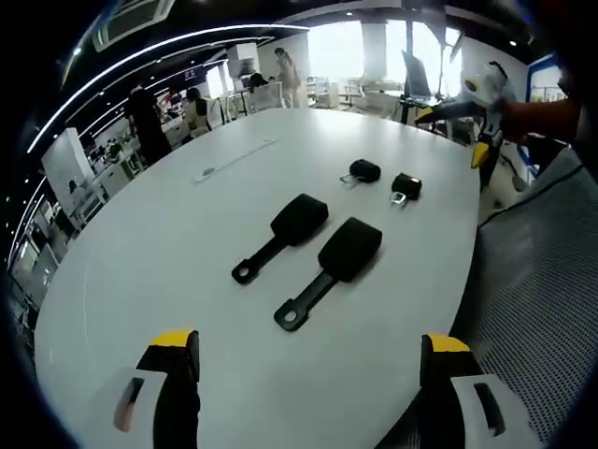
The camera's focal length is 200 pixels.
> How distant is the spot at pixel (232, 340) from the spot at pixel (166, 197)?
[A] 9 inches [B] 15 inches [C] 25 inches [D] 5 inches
[B] 15 inches
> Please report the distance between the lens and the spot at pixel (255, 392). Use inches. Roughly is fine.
6 inches
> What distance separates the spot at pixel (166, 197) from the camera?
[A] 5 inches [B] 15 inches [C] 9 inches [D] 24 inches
[B] 15 inches
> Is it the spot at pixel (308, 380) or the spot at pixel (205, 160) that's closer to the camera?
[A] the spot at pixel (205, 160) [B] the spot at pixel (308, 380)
[B] the spot at pixel (308, 380)
